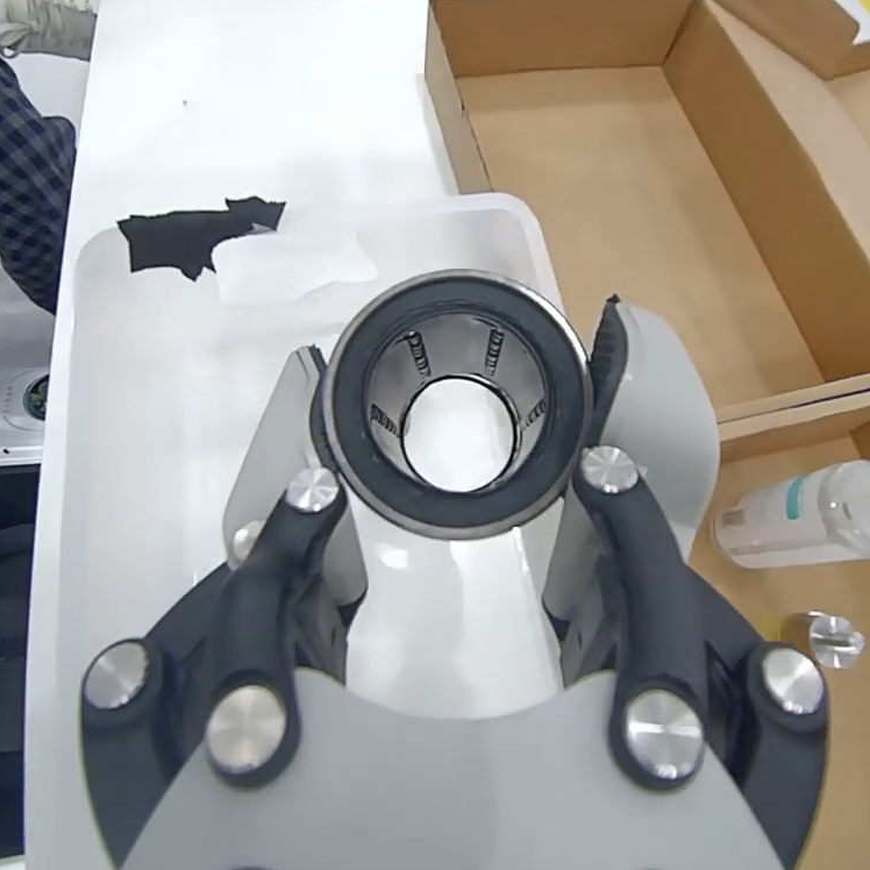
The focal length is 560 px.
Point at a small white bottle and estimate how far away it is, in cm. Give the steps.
Pixel: (857, 510)
Edge pixels: (844, 463), (856, 559)
Span in the image = √((856 − 844)² + (559 − 463)²) = 97 px
Real span ≈ 3.9 cm
Depth = focal length × real span ÷ span in the image = 560 × 3.9 ÷ 97 = 22.5 cm
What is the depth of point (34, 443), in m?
0.494
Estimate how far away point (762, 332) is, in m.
0.361
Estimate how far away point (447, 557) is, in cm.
28.5
